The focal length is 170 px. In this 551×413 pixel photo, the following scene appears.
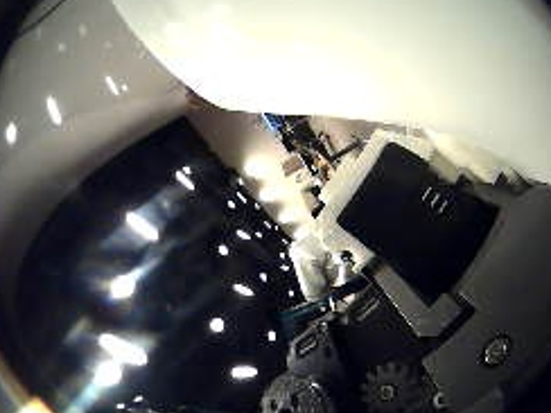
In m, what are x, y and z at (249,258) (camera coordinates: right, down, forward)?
(-0.797, 1.591, 5.183)

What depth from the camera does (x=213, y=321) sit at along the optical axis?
2968 millimetres

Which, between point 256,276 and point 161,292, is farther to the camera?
point 256,276

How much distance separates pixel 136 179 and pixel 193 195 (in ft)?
5.04

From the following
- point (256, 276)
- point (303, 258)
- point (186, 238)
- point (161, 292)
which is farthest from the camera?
point (256, 276)

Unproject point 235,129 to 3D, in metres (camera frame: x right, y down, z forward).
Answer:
(-1.383, -2.559, 5.373)

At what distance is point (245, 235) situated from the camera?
5.48m

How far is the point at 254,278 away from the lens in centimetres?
489.2

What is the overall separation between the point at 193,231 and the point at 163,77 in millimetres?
3280

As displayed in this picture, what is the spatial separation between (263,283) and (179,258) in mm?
2722

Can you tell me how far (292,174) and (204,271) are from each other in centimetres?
431.8

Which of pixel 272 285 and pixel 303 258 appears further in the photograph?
pixel 272 285

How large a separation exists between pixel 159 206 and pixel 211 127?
3.40m

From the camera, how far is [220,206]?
16.879ft

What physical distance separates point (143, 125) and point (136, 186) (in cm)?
127.4

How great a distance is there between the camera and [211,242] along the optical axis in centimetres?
423.0

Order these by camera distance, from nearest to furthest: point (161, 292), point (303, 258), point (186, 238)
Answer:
1. point (303, 258)
2. point (161, 292)
3. point (186, 238)

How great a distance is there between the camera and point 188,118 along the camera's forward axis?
204.06 inches

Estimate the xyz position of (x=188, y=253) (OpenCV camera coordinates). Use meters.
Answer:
(-1.890, 1.067, 3.525)

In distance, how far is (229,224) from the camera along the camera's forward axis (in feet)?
16.82

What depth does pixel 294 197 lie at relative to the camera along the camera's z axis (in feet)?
22.43

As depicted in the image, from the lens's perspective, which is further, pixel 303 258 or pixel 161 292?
pixel 161 292

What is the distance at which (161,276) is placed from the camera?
2.79 meters
